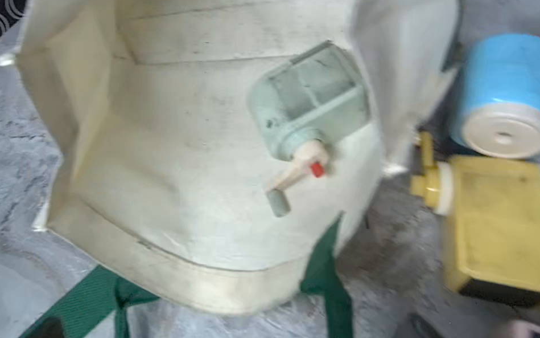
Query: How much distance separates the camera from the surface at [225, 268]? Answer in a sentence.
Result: The surface at [225, 268] has a depth from the camera of 30.3cm.
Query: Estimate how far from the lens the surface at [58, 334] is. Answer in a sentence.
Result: The range from the camera to the surface at [58, 334] is 9.0cm.
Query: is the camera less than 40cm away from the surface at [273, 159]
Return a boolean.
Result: True
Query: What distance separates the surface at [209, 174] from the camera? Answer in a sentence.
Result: The range from the camera to the surface at [209, 174] is 34.0cm.
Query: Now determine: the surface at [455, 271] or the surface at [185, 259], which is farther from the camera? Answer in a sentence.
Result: Between the surface at [455, 271] and the surface at [185, 259], the object deeper in the scene is the surface at [185, 259].
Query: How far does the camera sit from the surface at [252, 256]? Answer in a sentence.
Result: Relative to the camera, the surface at [252, 256] sits at a depth of 30.4cm.
